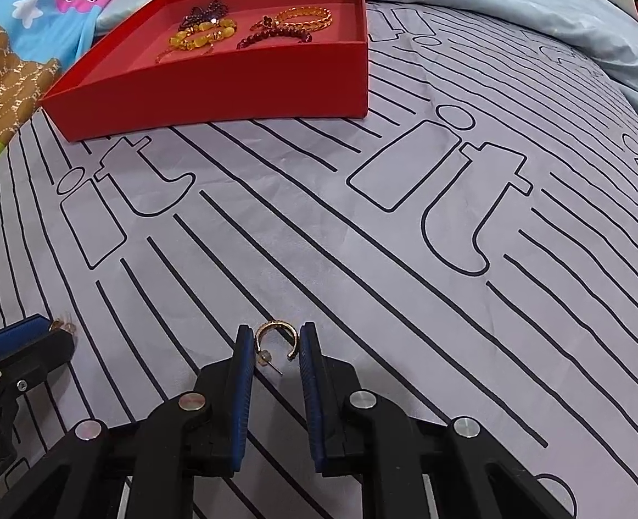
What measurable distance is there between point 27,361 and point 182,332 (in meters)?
0.073

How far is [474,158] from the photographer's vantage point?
17.1 cm

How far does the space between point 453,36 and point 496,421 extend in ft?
1.018

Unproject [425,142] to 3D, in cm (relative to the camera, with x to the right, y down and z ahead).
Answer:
(6.2, -6.6, 17.9)

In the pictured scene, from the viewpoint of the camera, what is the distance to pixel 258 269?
147mm

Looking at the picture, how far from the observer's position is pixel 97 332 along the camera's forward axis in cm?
13.6

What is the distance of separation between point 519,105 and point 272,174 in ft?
0.607

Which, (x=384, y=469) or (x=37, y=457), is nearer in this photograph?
(x=384, y=469)

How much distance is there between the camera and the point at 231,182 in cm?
17.3

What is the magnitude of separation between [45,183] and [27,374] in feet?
0.567

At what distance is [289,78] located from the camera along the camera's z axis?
0.549 feet

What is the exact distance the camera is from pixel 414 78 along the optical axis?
213 mm

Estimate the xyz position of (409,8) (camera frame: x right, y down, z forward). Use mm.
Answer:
(109, -272, 291)

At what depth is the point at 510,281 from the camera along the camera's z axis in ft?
0.444

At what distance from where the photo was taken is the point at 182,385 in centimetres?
12.3

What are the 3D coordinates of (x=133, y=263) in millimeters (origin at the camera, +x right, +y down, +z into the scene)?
(-93, 2, 153)

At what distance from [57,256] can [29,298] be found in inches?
1.28

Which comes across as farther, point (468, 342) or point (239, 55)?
point (239, 55)

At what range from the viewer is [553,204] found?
0.153 metres

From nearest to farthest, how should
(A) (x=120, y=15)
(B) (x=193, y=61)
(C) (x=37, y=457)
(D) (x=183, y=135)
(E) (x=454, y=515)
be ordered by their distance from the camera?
(E) (x=454, y=515) < (C) (x=37, y=457) < (B) (x=193, y=61) < (D) (x=183, y=135) < (A) (x=120, y=15)

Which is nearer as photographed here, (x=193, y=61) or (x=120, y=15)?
(x=193, y=61)

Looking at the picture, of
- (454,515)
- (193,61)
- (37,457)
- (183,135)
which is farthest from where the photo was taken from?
(183,135)

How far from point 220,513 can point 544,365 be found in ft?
0.461
